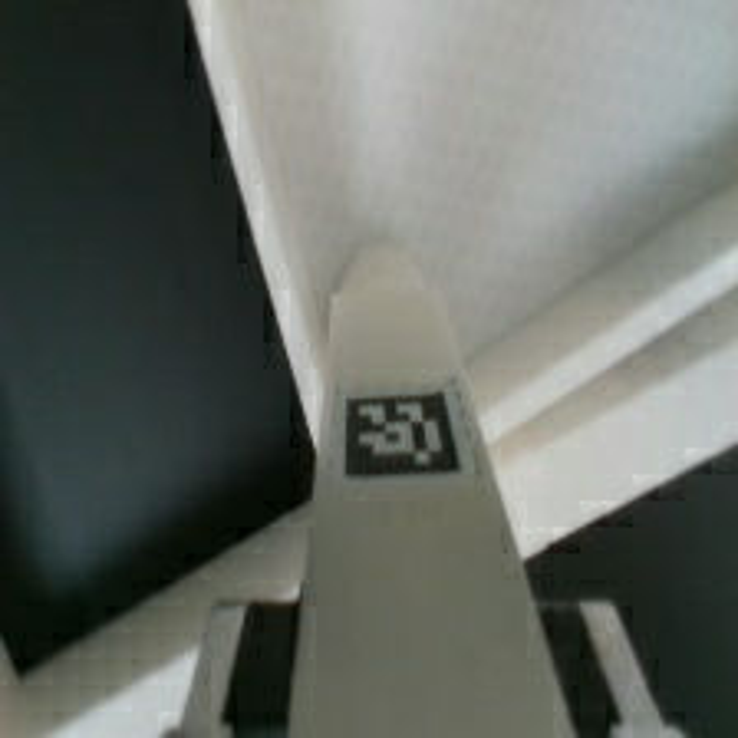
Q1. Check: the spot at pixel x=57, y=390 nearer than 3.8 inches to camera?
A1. Nope.

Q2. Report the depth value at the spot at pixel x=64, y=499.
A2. Its depth is about 7.5 inches.

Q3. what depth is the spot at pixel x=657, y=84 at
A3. Its depth is about 6.6 inches.

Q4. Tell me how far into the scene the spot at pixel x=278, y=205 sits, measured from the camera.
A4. Somewhere near 6.1 inches.

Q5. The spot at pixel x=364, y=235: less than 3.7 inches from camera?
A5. Nope.

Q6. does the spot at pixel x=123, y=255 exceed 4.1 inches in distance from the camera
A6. Yep.

